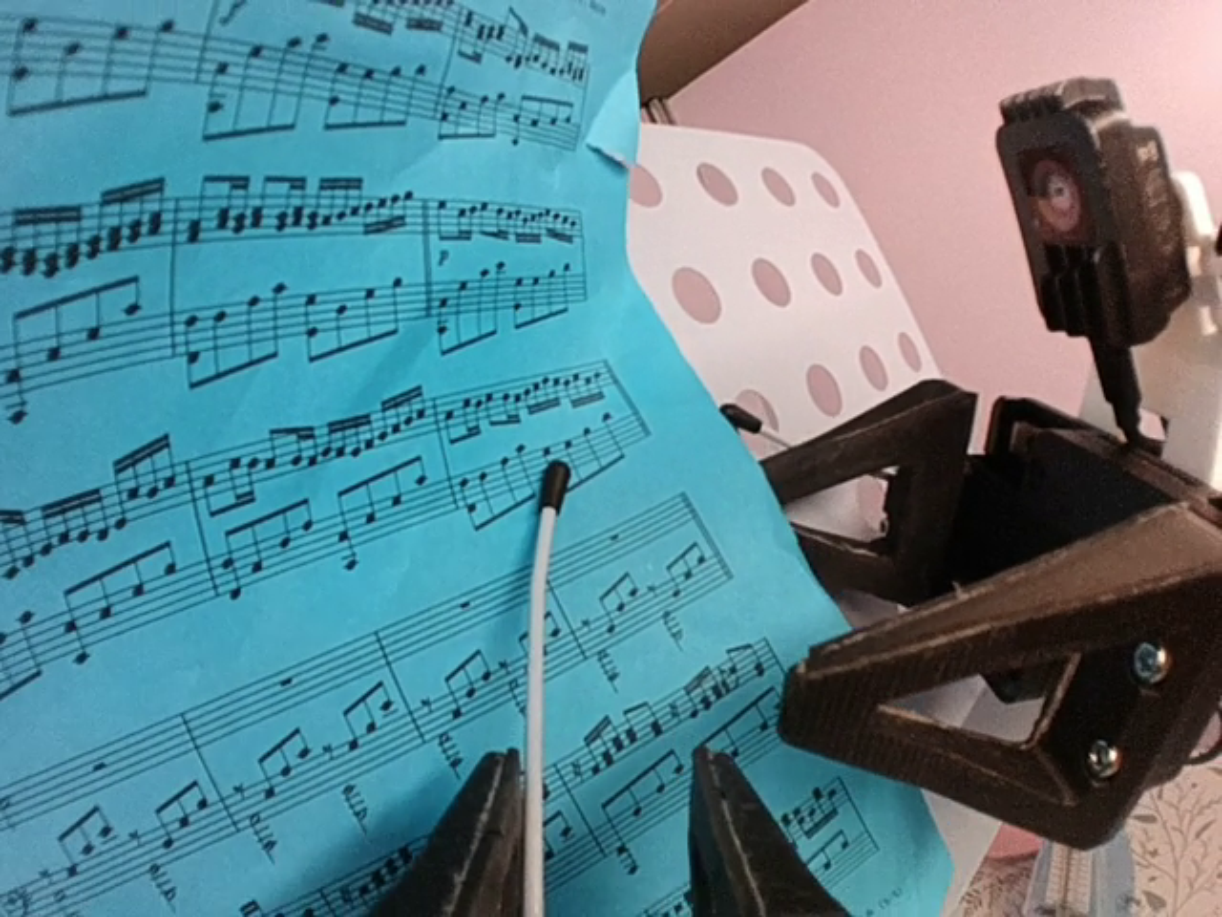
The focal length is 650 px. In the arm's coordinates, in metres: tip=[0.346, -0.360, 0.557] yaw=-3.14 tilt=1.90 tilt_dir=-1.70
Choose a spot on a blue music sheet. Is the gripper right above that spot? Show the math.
Blue music sheet: at (319, 295)
Spot straight below the gripper: (607, 779)
Offset right in the image ~ -0.020 m
Offset up in the image ~ 0.017 m
Image right, in the arm's axes = (cos(yaw), sin(yaw)) = (cos(-3.14), sin(-3.14)) = (-1.000, -0.002)
Image up, in the arm's axes = (-sin(yaw), cos(yaw)) = (0.002, -1.000)
Move = offset right * image right + offset up * image up = -0.020 * (-1.000, -0.002) + 0.017 * (0.002, -1.000) = (0.020, -0.017) m
Goal = tip + move = (0.346, -0.360) + (0.020, -0.017) = (0.366, -0.377) m
Distance to move = sqrt(0.020**2 + (-0.017)**2) = 0.026 m
Lined up (within 0.02 m)? 0.026 >= 0.02, so no
